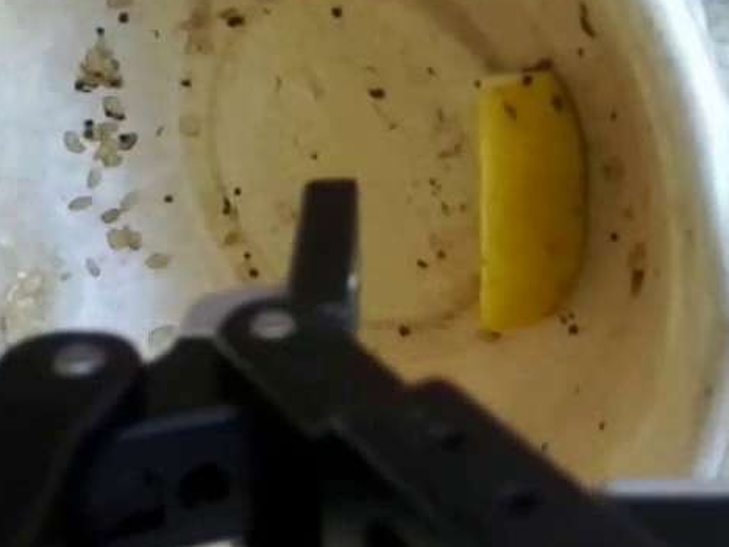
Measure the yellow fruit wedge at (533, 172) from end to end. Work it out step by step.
Real size: about 5.3 cm
Opposite edges: (533, 71), (533, 322)
Size in the image = 322 - 71 = 251 px
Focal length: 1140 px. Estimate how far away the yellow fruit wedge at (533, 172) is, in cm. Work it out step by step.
Distance from the camera = focal length * real size / size in the image = 1140 * 5.3 / 251 = 24.1 cm
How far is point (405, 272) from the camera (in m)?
0.26
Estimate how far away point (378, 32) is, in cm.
25.2
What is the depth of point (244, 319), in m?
0.12
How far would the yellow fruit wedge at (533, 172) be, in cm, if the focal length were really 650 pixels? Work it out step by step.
Distance from the camera = focal length * real size / size in the image = 650 * 5.3 / 251 = 13.7 cm
